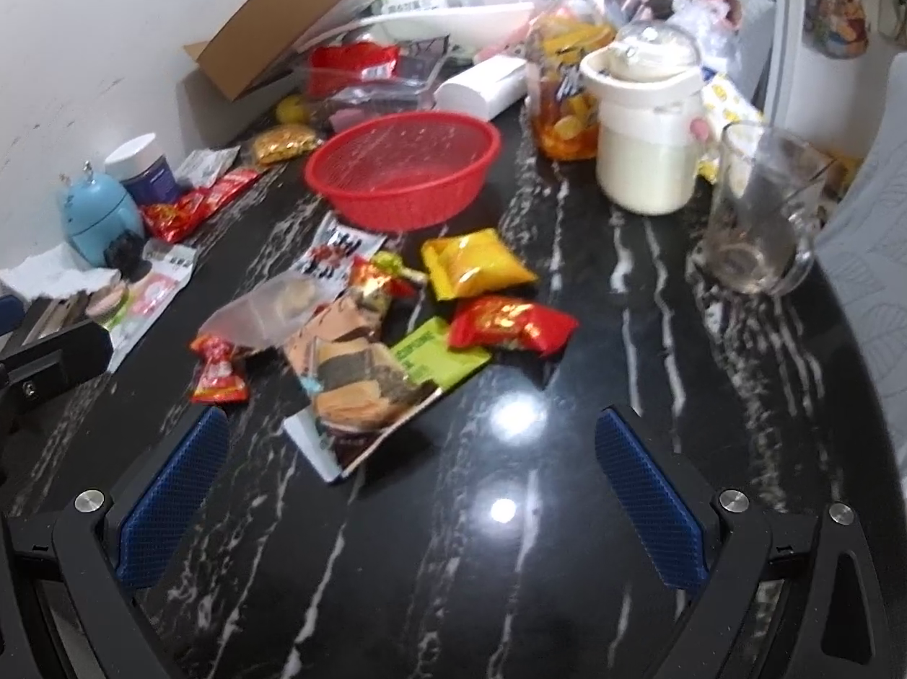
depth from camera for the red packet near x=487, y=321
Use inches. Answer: 10.9in, roughly.
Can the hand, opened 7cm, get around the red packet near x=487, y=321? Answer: yes
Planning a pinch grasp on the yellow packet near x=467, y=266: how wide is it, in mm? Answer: Something like 62mm.
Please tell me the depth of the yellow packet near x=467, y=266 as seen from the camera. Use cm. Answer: 30.1cm from the camera.
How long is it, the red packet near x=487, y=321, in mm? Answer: I'd guess 80mm.
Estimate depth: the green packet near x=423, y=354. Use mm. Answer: Roughly 280mm.
